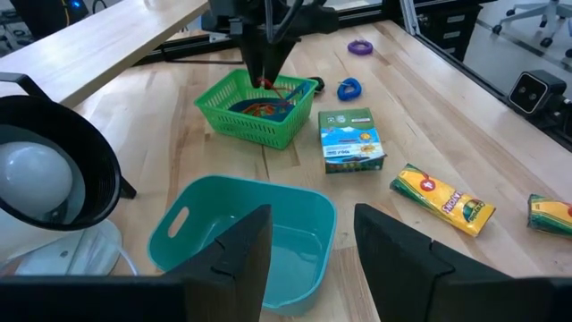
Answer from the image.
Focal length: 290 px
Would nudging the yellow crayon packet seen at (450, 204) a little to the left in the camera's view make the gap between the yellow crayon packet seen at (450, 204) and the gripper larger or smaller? smaller
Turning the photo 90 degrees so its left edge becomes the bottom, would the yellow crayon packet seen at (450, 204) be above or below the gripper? above
